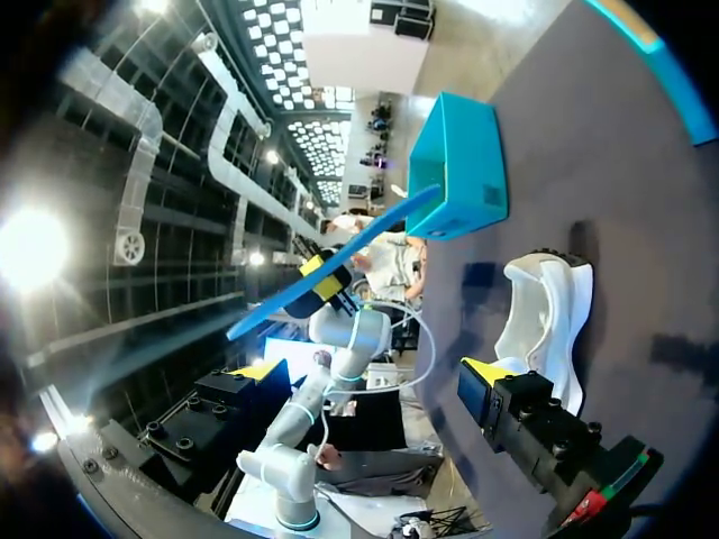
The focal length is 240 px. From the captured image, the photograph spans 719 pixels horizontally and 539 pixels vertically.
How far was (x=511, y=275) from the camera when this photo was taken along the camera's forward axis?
0.26 metres

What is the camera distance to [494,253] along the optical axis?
1.543ft

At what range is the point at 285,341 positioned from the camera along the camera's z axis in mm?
1960

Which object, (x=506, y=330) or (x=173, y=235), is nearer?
(x=506, y=330)

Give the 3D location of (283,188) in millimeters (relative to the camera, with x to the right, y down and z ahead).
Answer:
(-3335, -3204, 7729)

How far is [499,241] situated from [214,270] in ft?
22.03

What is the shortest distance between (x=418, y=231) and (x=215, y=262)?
21.187 ft

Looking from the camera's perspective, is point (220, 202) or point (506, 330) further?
point (220, 202)

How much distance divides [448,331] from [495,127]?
0.59 m

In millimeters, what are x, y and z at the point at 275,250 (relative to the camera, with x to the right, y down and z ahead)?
(-3501, -886, 7777)

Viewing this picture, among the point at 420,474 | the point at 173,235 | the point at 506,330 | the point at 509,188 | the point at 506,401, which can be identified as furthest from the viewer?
the point at 173,235

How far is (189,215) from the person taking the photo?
13.329ft

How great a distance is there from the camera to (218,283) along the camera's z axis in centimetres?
556.7

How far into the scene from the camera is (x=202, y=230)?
183.35 inches

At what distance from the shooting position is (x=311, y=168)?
25.796 ft

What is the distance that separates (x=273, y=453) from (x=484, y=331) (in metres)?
0.56

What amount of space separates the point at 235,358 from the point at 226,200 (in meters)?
4.64

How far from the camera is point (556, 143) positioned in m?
0.25

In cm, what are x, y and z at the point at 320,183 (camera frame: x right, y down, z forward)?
(-198.2, -335.7, 796.3)

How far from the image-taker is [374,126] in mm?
6526

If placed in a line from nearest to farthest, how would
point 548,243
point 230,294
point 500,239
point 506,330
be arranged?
1. point 506,330
2. point 548,243
3. point 500,239
4. point 230,294

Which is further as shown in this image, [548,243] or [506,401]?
[548,243]

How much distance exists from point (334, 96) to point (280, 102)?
1.78 m
